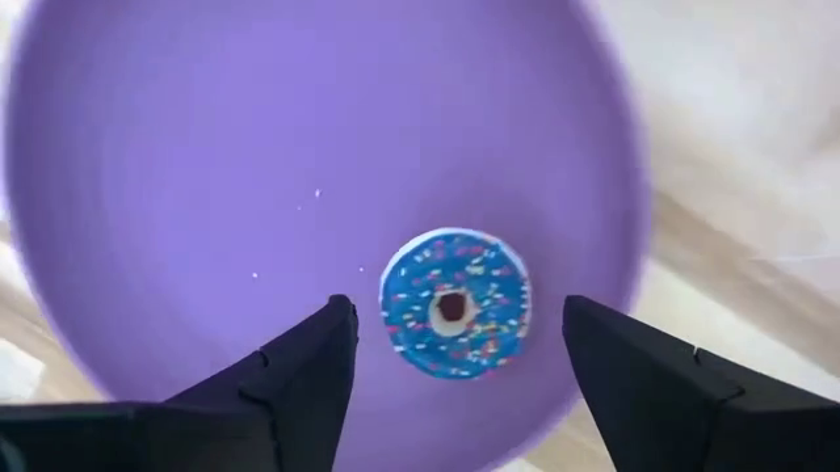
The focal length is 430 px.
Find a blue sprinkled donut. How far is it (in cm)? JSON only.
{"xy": [456, 286], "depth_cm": 13.2}
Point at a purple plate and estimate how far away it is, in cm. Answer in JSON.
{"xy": [250, 138], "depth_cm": 14.1}
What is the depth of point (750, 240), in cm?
12.7
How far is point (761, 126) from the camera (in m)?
0.120
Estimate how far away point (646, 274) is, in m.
0.135
